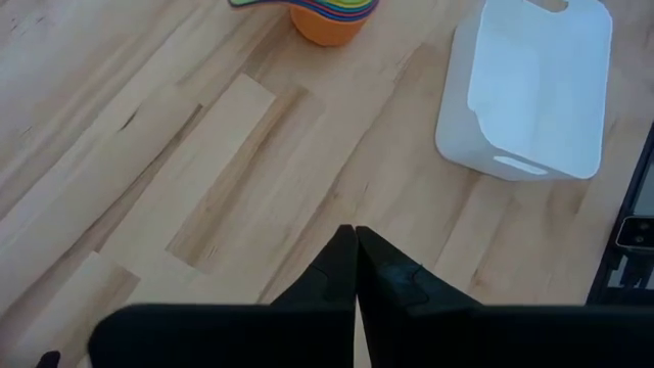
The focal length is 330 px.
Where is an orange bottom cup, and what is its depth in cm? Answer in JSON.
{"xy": [330, 32], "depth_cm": 31.2}
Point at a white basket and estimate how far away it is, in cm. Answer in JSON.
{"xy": [521, 127], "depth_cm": 39.5}
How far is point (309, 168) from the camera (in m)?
0.325
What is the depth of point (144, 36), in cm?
30.1
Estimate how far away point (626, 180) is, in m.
0.432
